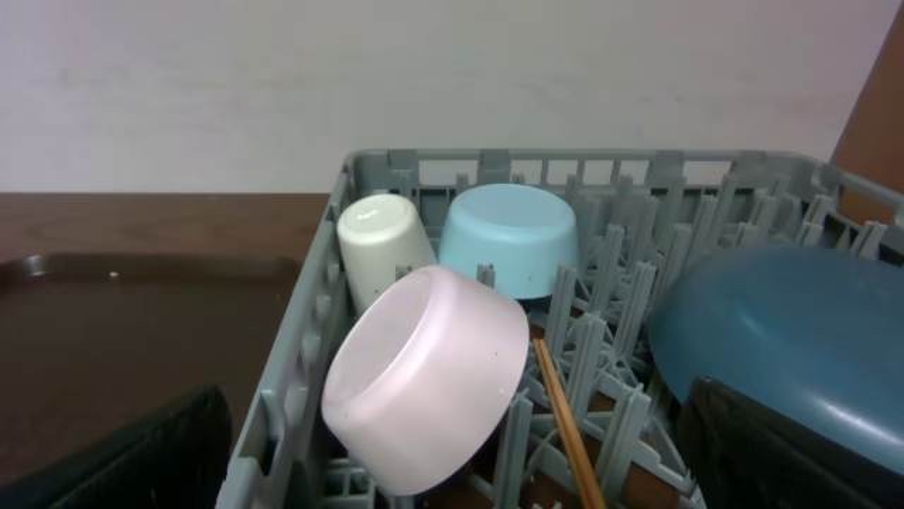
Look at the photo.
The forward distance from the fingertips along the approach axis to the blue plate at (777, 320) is 4.6 inches.
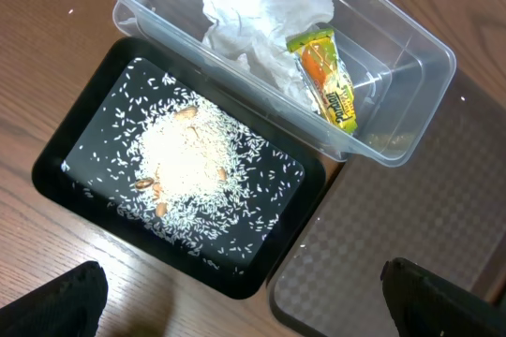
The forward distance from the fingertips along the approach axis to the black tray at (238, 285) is 7.9 inches.
